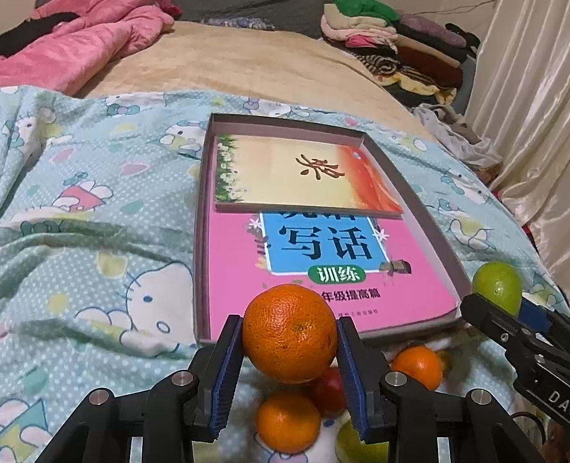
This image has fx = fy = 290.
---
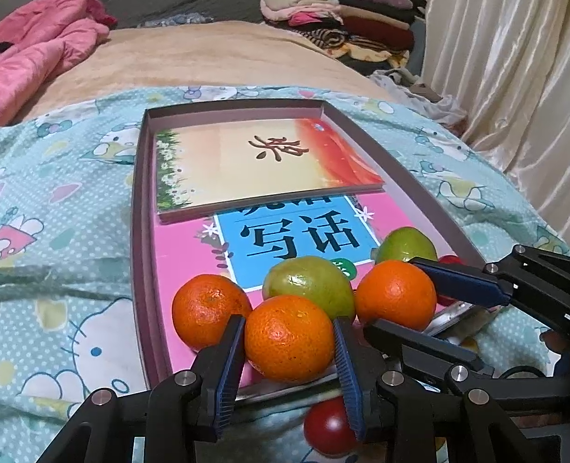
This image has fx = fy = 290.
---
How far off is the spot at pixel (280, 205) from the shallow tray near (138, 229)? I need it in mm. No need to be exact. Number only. 111
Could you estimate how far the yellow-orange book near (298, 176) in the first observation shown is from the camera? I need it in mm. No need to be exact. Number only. 308
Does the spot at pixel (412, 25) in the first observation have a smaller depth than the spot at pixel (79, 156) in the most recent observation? No.
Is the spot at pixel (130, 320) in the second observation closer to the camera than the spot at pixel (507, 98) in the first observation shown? Yes.
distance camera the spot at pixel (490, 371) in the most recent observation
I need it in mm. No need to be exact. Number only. 80
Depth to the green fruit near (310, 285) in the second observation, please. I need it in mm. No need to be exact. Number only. 136
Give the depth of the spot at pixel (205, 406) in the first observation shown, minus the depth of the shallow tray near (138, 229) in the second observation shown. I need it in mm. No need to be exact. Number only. -99
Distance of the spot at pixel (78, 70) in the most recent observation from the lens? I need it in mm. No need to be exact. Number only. 518
